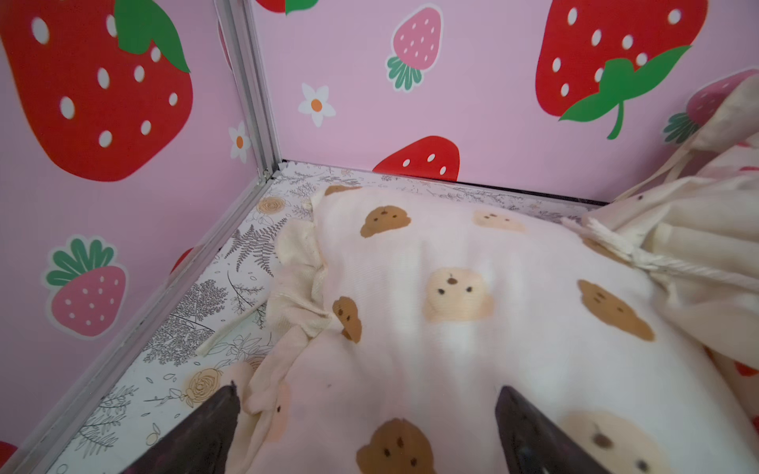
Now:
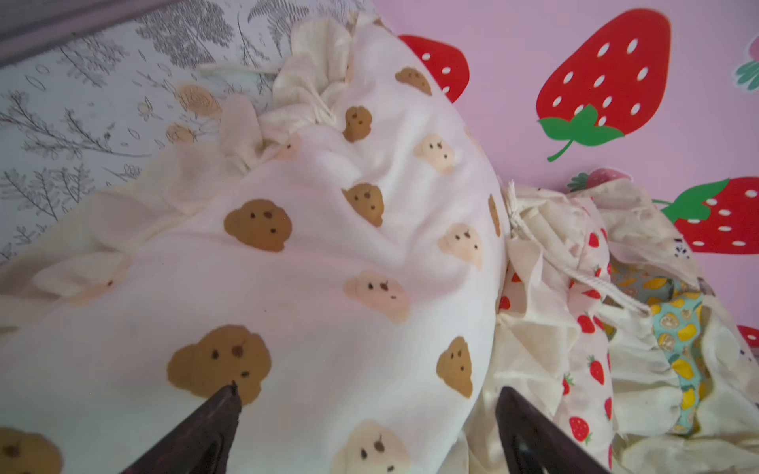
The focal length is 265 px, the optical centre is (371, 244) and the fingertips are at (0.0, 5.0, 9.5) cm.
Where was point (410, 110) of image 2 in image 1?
[392, 264]
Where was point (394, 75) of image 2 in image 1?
[360, 233]
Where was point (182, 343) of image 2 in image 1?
out of view
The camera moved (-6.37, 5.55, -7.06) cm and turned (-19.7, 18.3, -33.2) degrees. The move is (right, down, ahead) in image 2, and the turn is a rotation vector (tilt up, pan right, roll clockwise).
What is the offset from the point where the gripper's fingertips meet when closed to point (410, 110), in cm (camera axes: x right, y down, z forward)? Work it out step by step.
In image 1: (392, 264)
Lens distortion: small
Corrected for the turn = (392, 264) rotated by (19.7, -18.3, 33.2) degrees = (321, 158)
Shift in x = 321 - 410 = -89 px
Pixels from centre = 321 - 371 = -50 px
Depth = (focal length * move right - pixels from centre * move ahead) / shift = (265 * (-6.37) - (-50) * (-7.06)) / (-89) = (-1688.05 - 353) / (-89) = -2041.05 / (-89) = 22.9 cm
Right of the camera: about 3.4 cm
Down from the camera: about -10.9 cm
From the fingertips = (right, down, depth) - fingertips = (3.4, -10.9, 22.9) - (0.0, 5.0, 9.5) = (3.4, -15.9, 13.4) cm
Is that point where the fingertips would close? no
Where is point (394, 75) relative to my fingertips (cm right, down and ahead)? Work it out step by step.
In image 1: (360, 233)
Lens distortion: small
Corrected for the turn = (360, 233) rotated by (19.7, -18.3, 33.2) degrees = (309, 106)
Shift in x = 309 - 394 = -85 px
Pixels from centre = 309 - 371 = -62 px
Depth = (focal length * move right - pixels from centre * move ahead) / shift = (265 * (-6.37) - (-62) * (-7.06)) / (-85) = (-1688.05 - 437.72) / (-85) = -2125.77 / (-85) = 25.0 cm
Right of the camera: about 2.2 cm
Down from the camera: about -14.9 cm
From the fingertips = (right, down, depth) - fingertips = (2.2, -14.9, 25.0) - (0.0, 5.0, 9.5) = (2.2, -19.9, 15.5) cm
Is that point where the fingertips would close? no
